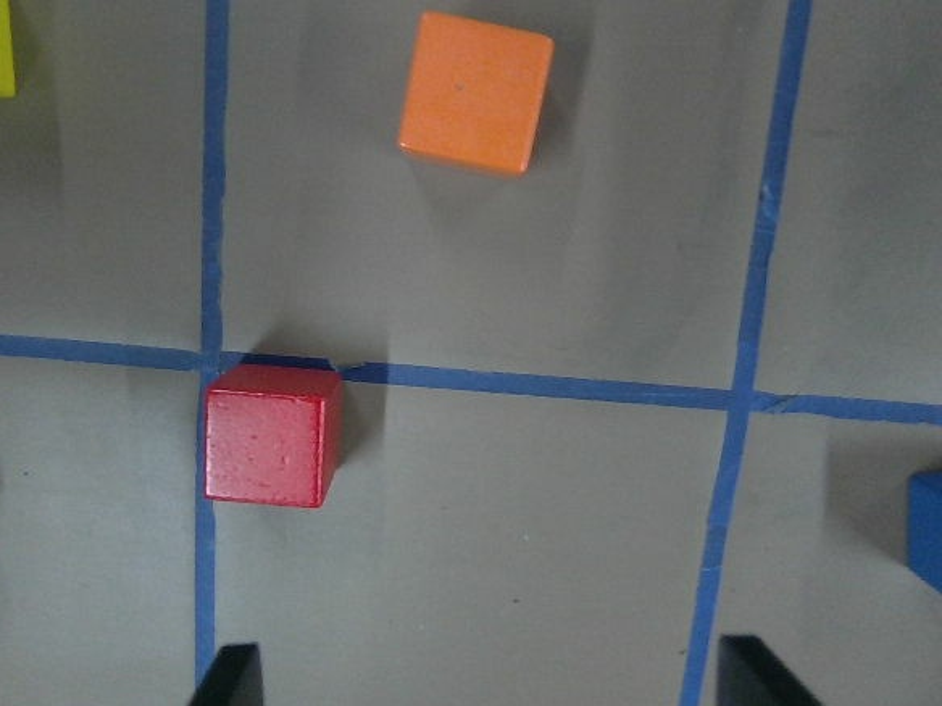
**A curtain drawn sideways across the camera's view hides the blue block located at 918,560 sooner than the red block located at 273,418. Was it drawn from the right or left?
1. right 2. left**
1. right

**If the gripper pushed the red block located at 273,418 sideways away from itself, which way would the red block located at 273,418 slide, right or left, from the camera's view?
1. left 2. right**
1. left

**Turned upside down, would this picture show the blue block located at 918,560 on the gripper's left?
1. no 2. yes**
2. yes

